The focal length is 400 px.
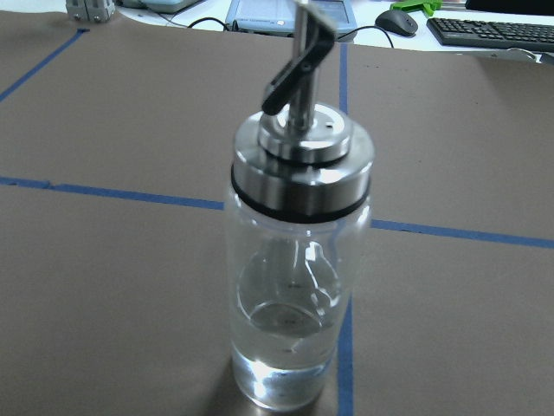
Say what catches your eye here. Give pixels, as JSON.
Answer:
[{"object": "little clear sauce", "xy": [286, 365]}]

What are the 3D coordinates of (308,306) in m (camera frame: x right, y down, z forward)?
(0.013, 0.044, 0.175)

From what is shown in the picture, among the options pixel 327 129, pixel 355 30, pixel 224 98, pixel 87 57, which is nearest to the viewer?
pixel 327 129

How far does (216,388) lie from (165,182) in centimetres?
19.9

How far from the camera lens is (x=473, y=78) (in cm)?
57.6

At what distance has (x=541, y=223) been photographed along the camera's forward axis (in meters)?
0.364

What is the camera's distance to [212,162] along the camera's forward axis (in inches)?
15.73

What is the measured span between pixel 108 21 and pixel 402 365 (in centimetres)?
64.3

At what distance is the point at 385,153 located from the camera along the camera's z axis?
428 mm

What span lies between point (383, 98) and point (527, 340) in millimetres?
336

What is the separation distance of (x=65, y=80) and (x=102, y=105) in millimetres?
86

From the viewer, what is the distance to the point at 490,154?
0.439 metres

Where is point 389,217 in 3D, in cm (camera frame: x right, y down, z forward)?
(10.0, 0.9, 35.8)

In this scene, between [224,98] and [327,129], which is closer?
[327,129]

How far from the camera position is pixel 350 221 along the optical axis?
0.155 metres

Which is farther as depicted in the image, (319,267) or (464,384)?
(464,384)

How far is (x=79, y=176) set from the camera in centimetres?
37.2

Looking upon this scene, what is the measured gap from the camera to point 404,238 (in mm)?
339
